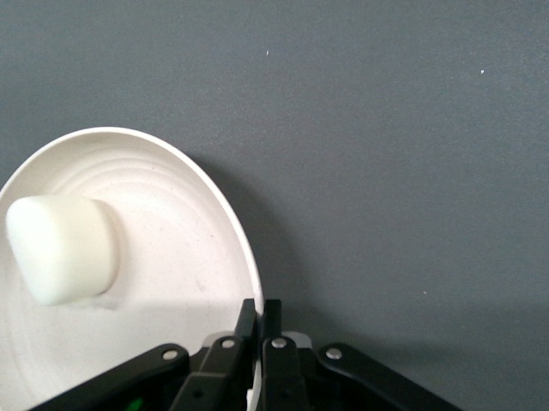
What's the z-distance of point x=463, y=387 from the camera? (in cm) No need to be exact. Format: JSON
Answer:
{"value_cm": 16}
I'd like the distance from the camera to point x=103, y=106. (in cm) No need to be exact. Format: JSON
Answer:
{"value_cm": 21}
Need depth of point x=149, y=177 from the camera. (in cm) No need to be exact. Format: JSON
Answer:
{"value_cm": 19}
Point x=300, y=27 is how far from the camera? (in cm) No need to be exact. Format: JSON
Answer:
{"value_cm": 18}
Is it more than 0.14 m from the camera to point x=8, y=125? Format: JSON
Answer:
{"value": true}
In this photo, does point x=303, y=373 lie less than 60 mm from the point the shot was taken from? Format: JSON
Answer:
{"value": false}
